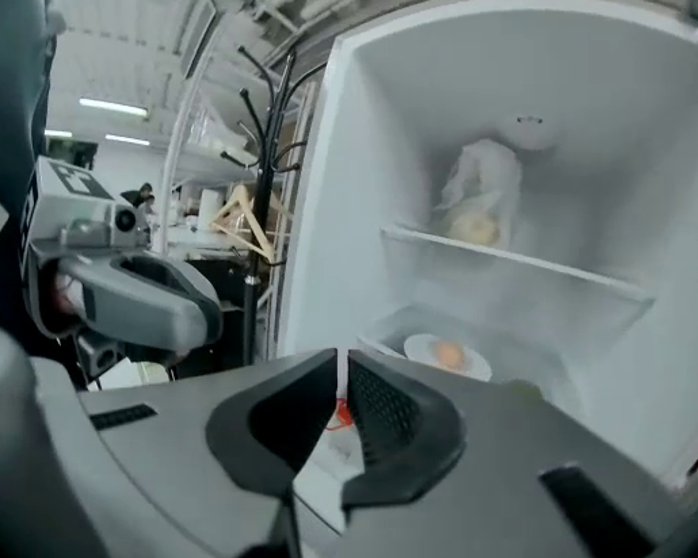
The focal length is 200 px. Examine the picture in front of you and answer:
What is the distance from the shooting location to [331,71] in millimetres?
182

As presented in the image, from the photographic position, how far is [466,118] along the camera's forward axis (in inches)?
9.63

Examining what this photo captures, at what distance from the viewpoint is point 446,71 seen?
6.48 inches

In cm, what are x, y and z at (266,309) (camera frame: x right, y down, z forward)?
(-51.2, 19.7, 123.1)

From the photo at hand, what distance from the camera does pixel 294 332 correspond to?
272 millimetres

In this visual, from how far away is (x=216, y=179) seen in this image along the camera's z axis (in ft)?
4.50

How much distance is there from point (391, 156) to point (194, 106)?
39.62 inches

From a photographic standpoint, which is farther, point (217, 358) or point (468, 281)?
point (217, 358)

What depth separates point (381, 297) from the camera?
418 millimetres

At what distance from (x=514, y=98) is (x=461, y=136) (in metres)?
0.14

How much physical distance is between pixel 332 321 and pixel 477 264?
410 mm

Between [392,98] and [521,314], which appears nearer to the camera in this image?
[392,98]

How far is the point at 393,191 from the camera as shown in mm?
330

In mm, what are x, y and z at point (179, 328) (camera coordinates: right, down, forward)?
(-78, 25, 79)

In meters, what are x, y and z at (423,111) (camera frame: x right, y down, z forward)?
(0.125, -0.274, 0.262)

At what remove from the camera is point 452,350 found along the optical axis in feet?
1.08

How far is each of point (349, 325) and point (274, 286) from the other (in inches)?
36.17

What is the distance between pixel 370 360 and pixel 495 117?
1.223ft

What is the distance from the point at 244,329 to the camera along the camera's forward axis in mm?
741

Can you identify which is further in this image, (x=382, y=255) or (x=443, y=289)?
(x=443, y=289)

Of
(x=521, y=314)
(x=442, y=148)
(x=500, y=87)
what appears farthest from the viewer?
(x=521, y=314)

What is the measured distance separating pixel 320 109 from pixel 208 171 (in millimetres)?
1377

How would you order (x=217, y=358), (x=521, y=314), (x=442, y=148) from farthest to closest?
(x=217, y=358) > (x=521, y=314) > (x=442, y=148)
